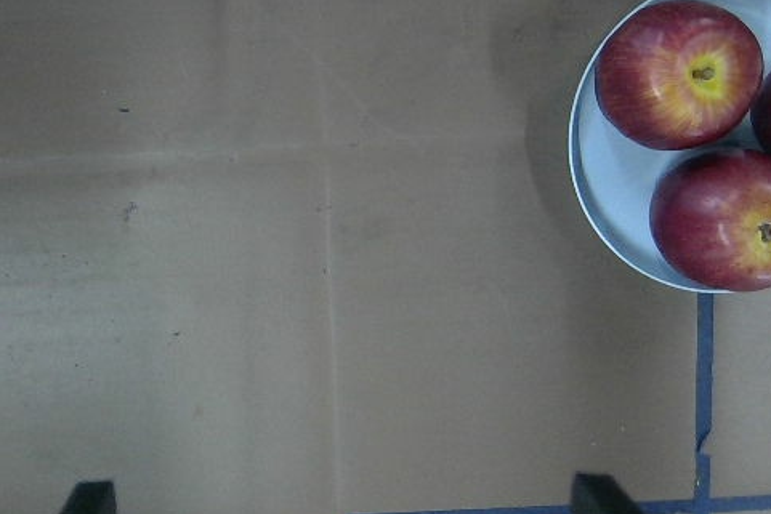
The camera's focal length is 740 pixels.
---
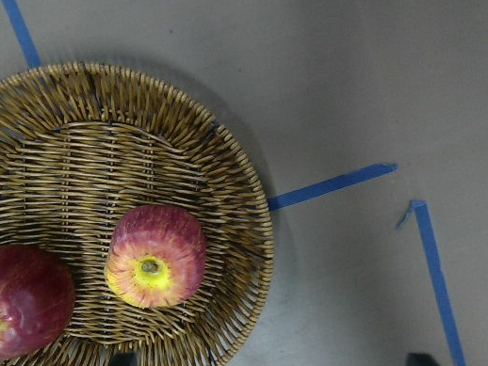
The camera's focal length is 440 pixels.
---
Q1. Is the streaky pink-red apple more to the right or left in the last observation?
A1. left

